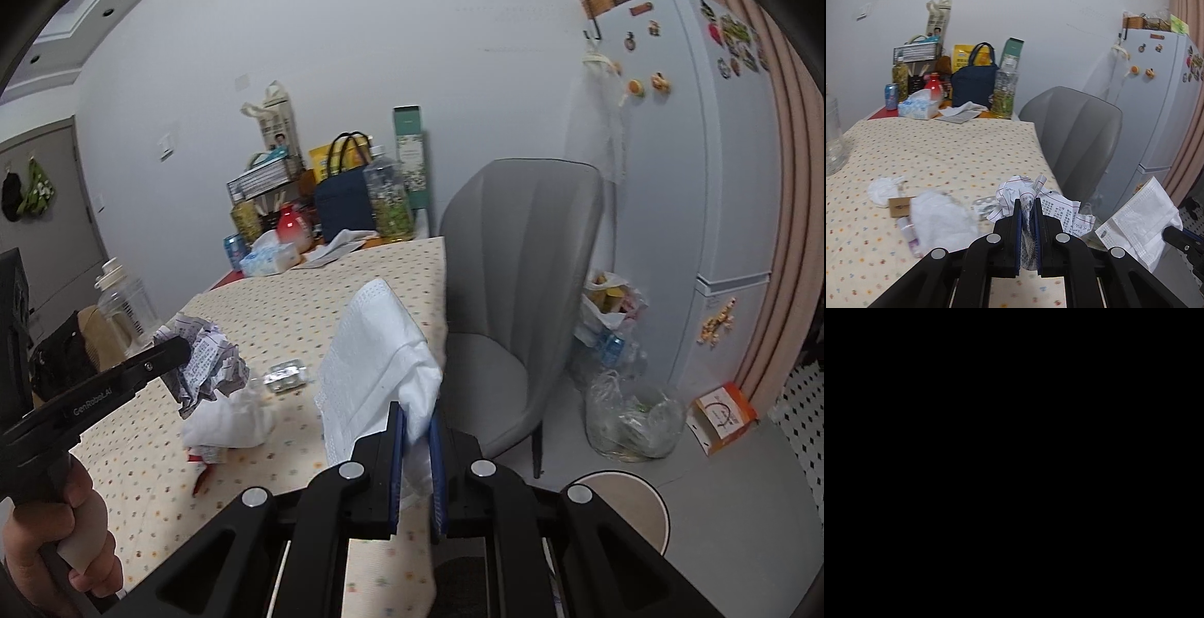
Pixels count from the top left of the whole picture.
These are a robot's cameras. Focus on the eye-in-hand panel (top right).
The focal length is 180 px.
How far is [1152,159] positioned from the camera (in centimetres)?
82.6

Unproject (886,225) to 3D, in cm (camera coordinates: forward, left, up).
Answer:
(21.2, 20.6, -11.0)

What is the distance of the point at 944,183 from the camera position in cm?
32.4

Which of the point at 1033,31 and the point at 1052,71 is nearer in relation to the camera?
the point at 1033,31

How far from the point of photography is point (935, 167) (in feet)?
1.18

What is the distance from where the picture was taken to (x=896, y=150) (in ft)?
1.26

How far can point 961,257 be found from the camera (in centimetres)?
6.7

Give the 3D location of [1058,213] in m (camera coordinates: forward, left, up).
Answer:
(0.131, -0.034, -0.047)

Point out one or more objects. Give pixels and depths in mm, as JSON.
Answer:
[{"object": "small wrapper", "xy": [909, 235], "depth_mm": 174}, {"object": "dotted tablecloth", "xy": [939, 147], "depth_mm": 435}, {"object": "tissue box", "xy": [918, 106], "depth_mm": 541}, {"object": "crumpled printed paper", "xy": [1054, 204], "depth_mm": 136}, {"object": "small brown card", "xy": [899, 207], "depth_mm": 198}, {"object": "white tissue wad", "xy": [939, 219], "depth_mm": 177}]

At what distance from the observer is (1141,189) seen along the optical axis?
0.16 meters

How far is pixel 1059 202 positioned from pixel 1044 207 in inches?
0.53

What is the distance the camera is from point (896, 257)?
17.4 centimetres

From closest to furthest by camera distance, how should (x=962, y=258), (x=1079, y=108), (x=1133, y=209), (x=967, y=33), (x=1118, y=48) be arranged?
(x=962, y=258) → (x=1133, y=209) → (x=1079, y=108) → (x=967, y=33) → (x=1118, y=48)

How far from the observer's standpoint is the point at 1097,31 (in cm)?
90.9

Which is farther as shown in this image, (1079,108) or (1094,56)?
(1094,56)

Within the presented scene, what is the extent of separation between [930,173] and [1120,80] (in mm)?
1183

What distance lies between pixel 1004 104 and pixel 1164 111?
84.8cm

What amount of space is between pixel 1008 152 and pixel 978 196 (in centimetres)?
18.0
